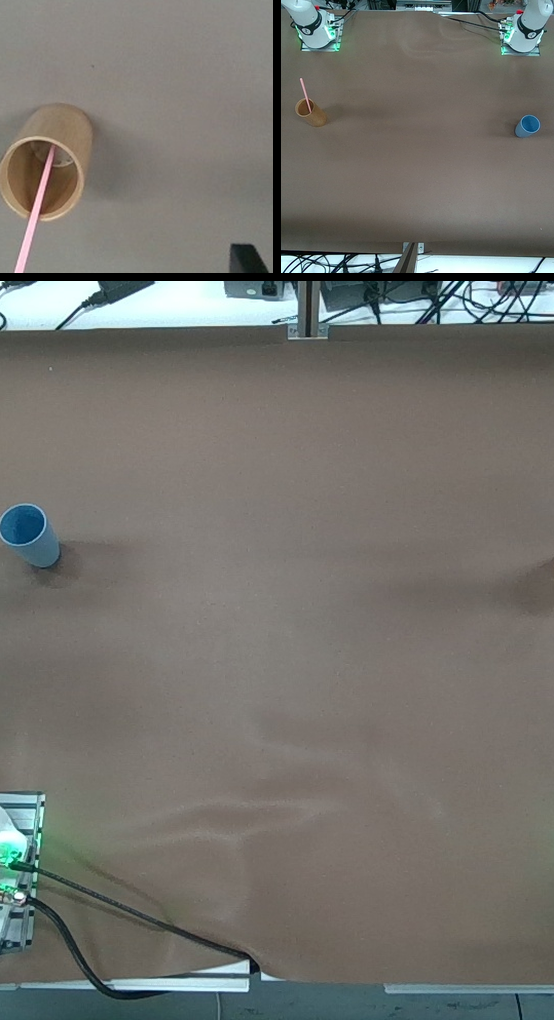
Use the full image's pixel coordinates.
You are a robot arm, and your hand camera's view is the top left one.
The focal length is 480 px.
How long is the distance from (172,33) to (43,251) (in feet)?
1.02

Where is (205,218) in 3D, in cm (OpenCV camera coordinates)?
(8.3, 9.8, 59.1)

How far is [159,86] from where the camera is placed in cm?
53.9

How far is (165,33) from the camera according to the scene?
520 mm

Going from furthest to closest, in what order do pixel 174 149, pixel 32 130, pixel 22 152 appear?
1. pixel 174 149
2. pixel 22 152
3. pixel 32 130

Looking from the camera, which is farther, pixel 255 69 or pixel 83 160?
pixel 255 69

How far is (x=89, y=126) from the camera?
55.0cm

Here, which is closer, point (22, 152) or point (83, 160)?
point (83, 160)

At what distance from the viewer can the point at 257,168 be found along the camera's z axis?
0.57m

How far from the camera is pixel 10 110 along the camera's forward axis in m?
0.55

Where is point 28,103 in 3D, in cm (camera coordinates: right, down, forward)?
(-12.5, -3.9, 54.6)

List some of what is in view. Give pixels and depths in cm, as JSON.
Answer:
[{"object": "brown cup", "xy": [65, 145], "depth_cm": 44.2}]

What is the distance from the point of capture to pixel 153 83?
0.54 m

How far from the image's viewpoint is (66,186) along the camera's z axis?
0.50 meters

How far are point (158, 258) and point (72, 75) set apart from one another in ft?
0.83

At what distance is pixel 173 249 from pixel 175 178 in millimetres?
94

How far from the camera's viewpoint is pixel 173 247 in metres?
0.60
